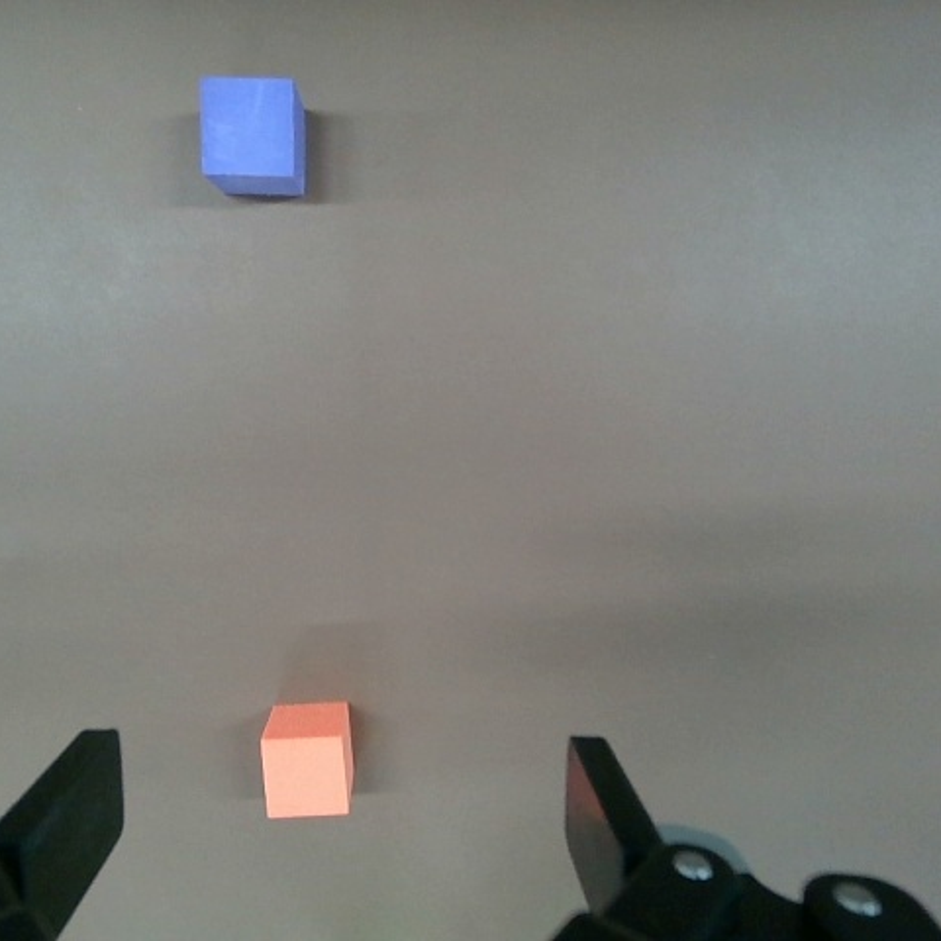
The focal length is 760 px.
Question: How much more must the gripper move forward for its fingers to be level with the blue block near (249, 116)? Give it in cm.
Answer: 34.9 cm

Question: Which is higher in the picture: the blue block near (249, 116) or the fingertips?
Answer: the blue block near (249, 116)

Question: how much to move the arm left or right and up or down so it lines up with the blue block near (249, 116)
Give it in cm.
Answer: 8.2 cm left / 24.9 cm up

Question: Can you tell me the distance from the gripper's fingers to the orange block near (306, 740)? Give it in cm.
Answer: 42.1 cm

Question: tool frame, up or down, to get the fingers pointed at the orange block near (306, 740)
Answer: down

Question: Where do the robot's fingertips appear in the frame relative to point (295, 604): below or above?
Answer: below

